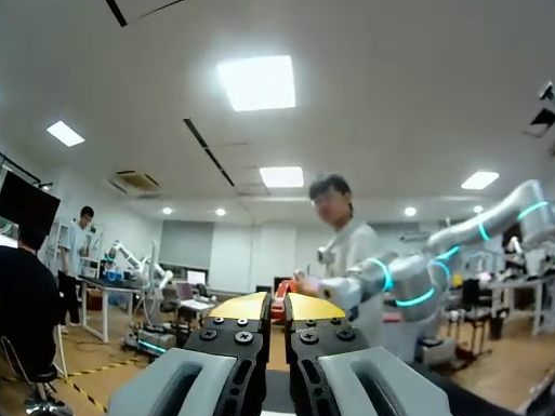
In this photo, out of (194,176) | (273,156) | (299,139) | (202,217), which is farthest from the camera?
(202,217)

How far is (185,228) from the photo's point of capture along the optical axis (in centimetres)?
554.1

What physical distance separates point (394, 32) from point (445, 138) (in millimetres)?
1726

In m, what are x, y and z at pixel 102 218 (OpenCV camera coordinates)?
(-3.777, 0.291, 3.890)

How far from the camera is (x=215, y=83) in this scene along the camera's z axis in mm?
1733

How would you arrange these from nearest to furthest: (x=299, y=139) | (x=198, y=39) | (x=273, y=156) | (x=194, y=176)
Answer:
1. (x=198, y=39)
2. (x=299, y=139)
3. (x=273, y=156)
4. (x=194, y=176)

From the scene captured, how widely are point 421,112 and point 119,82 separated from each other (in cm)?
303.5

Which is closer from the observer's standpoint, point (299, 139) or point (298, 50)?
point (298, 50)

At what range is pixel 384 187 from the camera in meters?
3.655

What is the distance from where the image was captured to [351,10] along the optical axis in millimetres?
1019

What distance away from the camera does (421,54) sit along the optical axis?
48.67 inches

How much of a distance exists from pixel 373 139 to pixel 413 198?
7.571 feet

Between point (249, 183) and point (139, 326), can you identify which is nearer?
point (139, 326)

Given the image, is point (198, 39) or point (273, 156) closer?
point (198, 39)

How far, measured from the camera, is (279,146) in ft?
8.815

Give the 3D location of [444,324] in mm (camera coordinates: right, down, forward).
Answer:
(2979, 2173, 2928)

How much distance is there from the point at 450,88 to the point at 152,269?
4.012 meters

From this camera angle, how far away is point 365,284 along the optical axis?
0.505 m

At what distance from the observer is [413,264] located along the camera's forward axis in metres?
0.460

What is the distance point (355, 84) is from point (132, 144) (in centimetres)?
278.7

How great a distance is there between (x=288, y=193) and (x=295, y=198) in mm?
156

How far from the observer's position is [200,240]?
540.5 centimetres

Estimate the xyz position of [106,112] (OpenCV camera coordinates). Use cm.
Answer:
(-196.8, -105.4, 191.4)
